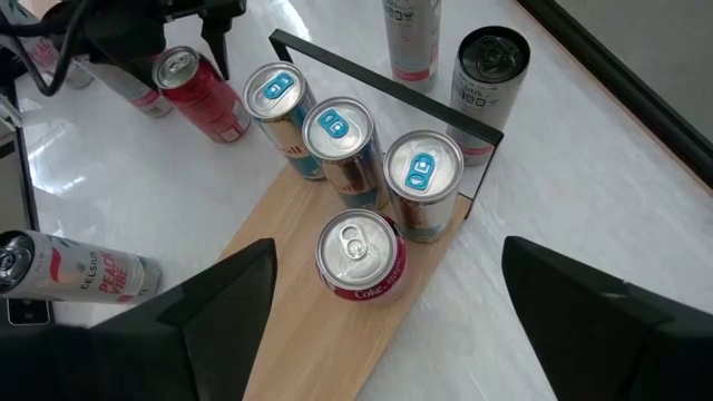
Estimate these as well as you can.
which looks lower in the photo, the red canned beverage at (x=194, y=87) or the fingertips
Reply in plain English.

In the photo, the fingertips appear lower than the red canned beverage at (x=194, y=87).

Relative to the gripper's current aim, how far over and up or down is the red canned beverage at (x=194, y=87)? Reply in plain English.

Move the gripper 0.182 m to the left and 0.033 m up.

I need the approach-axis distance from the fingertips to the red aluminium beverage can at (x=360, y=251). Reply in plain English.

Approx. 0.115 m.

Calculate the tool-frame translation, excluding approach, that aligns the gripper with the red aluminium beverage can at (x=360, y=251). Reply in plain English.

The sideways and vertical offset from the gripper's axis to the red aluminium beverage can at (x=360, y=251) is 0.008 m to the left and 0.059 m down.

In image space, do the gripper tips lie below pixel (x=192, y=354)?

No.

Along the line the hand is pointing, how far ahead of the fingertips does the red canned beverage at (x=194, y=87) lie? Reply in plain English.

0.302 m forward.

